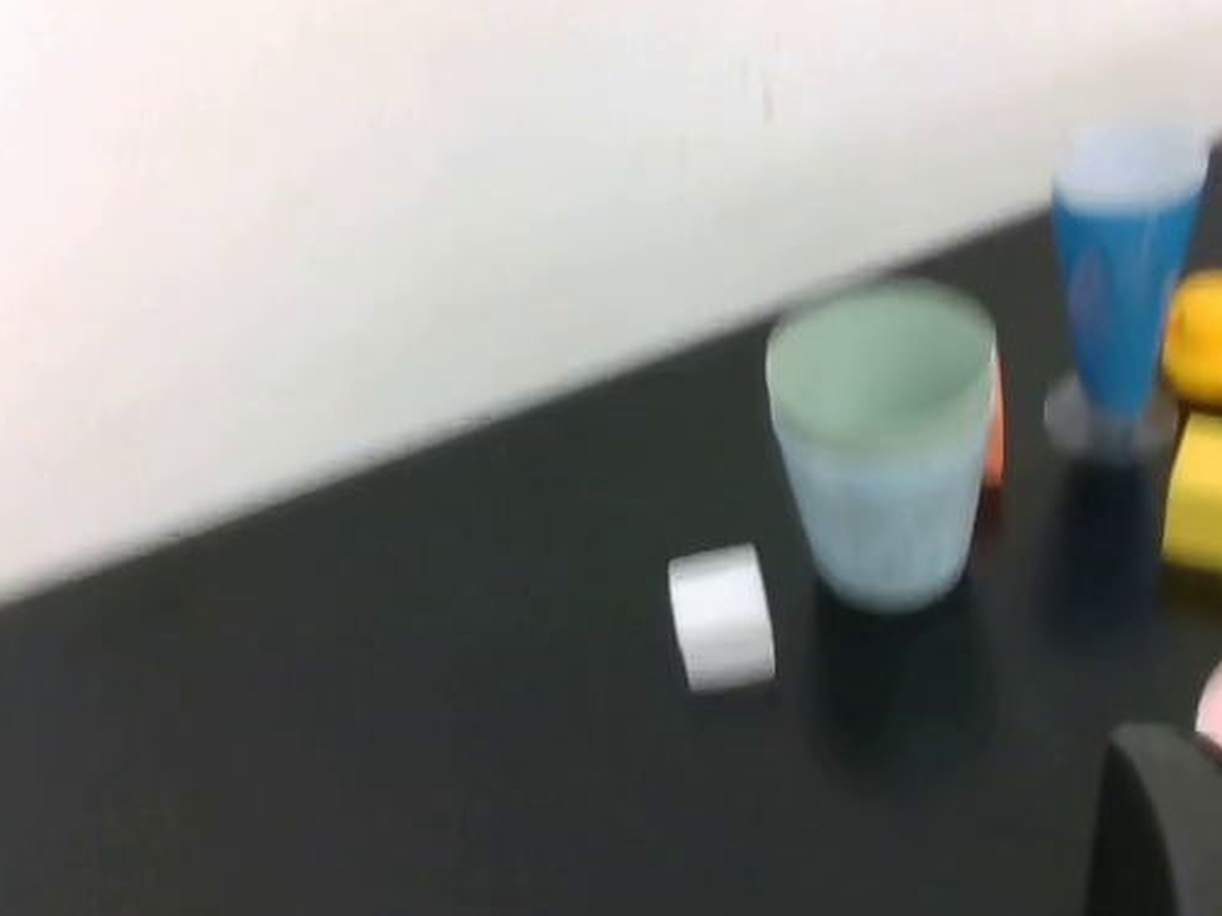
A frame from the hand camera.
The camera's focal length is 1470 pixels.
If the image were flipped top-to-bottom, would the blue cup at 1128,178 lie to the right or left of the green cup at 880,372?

right

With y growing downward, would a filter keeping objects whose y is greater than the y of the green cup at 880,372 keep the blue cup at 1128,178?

no

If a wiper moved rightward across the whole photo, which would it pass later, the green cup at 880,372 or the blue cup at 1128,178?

the blue cup

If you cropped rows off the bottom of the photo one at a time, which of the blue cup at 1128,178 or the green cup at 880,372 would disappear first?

the green cup

